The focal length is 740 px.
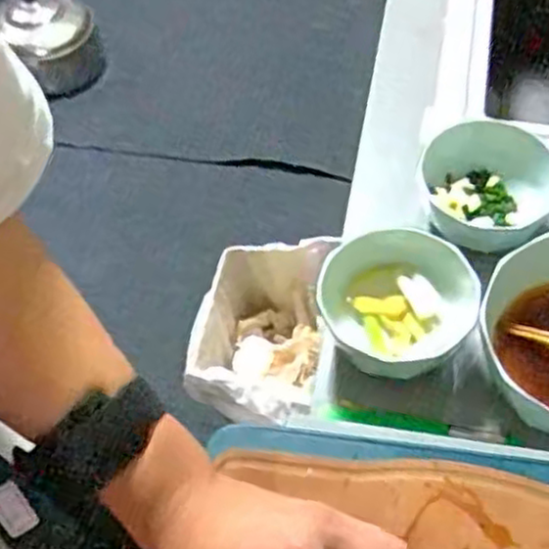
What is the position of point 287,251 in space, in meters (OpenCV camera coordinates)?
(0.015, -0.022, 0.753)

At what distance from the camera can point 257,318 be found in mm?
791

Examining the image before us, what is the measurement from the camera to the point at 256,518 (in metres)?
0.35

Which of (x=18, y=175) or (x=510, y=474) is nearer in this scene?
(x=18, y=175)

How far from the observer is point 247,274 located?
77.3cm

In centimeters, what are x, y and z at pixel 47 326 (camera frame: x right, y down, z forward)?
(-10.5, 2.6, 36.7)

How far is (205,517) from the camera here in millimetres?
359

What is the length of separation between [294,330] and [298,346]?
0.064 ft

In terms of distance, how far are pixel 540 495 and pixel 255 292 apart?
16.74 inches

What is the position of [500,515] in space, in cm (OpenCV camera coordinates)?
(13.0, 13.9, 40.6)

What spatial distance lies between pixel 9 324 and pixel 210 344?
1.255 feet

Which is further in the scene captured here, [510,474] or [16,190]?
[510,474]

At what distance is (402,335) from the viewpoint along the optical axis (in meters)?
0.60

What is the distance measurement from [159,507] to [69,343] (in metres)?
0.09

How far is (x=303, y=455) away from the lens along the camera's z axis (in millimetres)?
437

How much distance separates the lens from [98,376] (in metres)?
0.38

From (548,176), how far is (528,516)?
1.200ft

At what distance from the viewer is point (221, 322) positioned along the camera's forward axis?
0.75 meters

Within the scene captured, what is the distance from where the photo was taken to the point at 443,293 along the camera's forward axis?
2.030ft

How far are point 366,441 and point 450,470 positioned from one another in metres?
0.05
